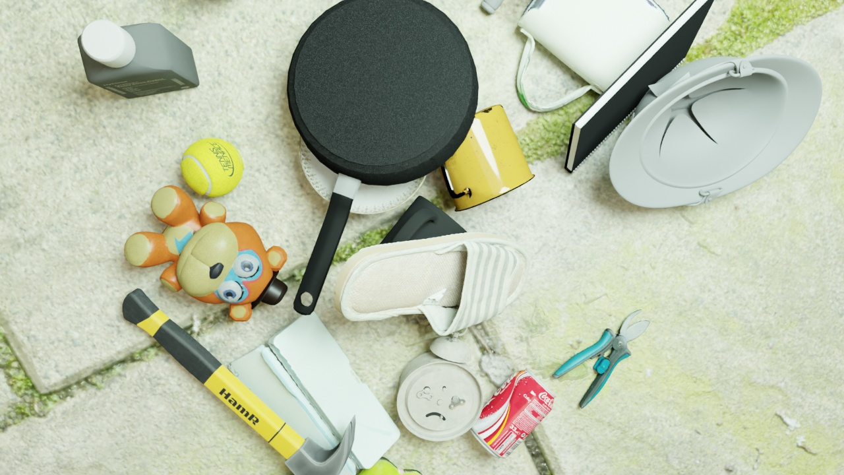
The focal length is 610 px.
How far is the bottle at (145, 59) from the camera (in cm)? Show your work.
Edges: (82, 59), (194, 59)
Real size ≈ 11.1 cm
Apparent size = 194 - 82 = 112 px
Depth = focal length * real size / apparent size = 610 * 11.1 / 112 = 60.5 cm
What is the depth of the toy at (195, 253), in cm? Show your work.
Edges: (151, 207), (287, 288)
Real size ≈ 17.8 cm
Apparent size = sqrt((287 - 151)^2 + (288 - 207)^2) = 158 px
Depth = focal length * real size / apparent size = 610 * 17.8 / 158 = 68.7 cm
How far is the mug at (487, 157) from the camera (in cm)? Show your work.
Edges: (442, 175), (518, 141)
Real size ≈ 9.5 cm
Apparent size = sqrt((518 - 442)^2 + (175 - 141)^2) = 83 px
Depth = focal length * real size / apparent size = 610 * 9.5 / 83 = 69.8 cm
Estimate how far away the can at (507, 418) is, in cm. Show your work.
Edges: (541, 383), (481, 445)
Real size ≈ 10.7 cm
Apparent size = sqrt((541 - 481)^2 + (445 - 383)^2) = 86 px
Depth = focal length * real size / apparent size = 610 * 10.7 / 86 = 75.9 cm
